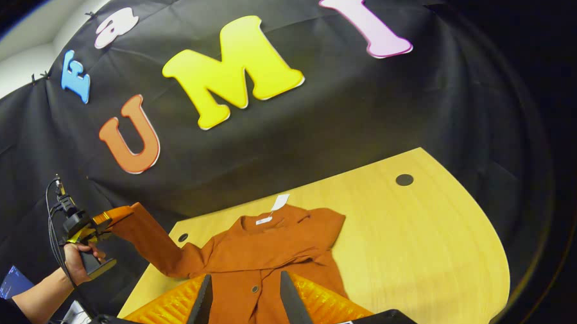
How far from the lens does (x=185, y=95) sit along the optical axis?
0.604 metres

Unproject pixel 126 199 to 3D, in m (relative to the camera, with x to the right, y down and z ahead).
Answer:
(-0.775, 0.183, 0.762)

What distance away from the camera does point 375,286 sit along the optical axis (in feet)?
1.065

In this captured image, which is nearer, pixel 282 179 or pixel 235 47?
pixel 235 47

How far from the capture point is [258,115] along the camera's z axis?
63.3 centimetres

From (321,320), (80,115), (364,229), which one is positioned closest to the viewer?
(321,320)

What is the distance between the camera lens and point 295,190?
0.764 metres

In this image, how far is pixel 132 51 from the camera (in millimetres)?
500

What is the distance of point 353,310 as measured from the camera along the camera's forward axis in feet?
0.267

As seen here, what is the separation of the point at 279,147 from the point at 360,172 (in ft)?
0.997

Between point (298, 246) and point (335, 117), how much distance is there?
443mm

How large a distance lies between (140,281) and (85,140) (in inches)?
31.12

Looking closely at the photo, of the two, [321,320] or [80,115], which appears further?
[80,115]

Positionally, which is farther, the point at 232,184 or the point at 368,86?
the point at 232,184

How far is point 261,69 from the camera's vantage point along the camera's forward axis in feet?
1.891

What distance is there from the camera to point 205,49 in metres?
0.545

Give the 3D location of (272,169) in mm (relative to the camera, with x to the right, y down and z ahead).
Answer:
(-56, 31, 729)

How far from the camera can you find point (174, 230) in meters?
0.801

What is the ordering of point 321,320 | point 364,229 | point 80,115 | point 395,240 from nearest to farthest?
point 321,320 < point 395,240 < point 364,229 < point 80,115

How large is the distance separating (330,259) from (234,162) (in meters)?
0.479

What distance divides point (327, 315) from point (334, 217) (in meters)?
0.483

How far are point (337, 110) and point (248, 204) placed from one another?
0.519 metres

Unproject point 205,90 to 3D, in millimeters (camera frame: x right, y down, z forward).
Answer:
(-252, -275, 599)
